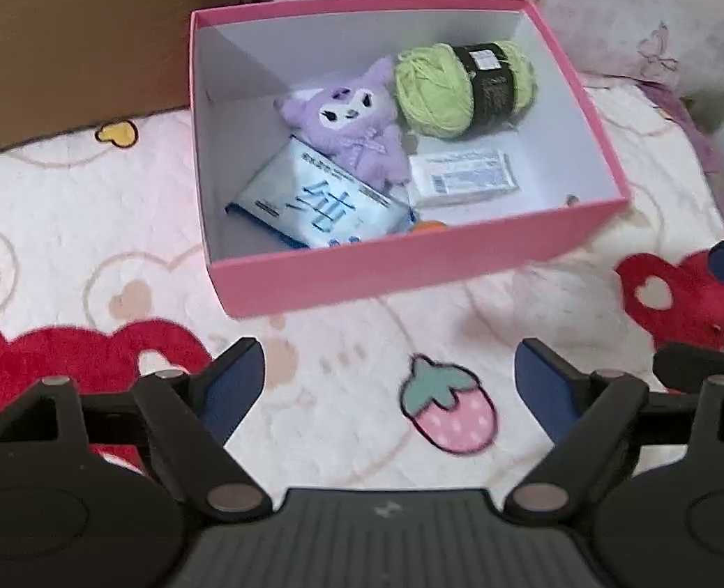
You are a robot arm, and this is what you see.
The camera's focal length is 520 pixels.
farther from camera: the point at <650, 238> than the point at <222, 53>? Write 1 for yes and 0 for no. 1
Report the depth value at the point at <653, 2>. around 0.391 m
What's the distance to the point at <84, 237> from the camera position? around 0.362 m
Is the point at <709, 120> set back farther from the camera than the point at <390, 366>? Write 1 for yes and 0 for no. 1
Let me check the distance from the point at <660, 8> to the point at <709, 120>. around 0.591 m
Can you tell how far the point at <660, 8> is from the camera? around 0.397 m
How far does the point at <650, 238> sit from the point at <222, 53>? around 0.405 m
